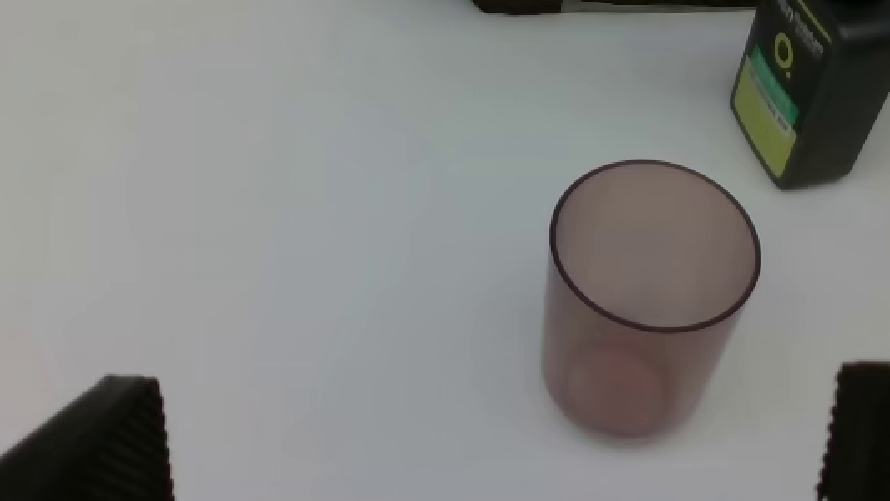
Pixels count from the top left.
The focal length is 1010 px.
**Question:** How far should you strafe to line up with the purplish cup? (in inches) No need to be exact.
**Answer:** 3in to the right or so.

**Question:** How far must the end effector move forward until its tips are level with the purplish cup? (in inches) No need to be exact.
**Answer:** Still 9in.

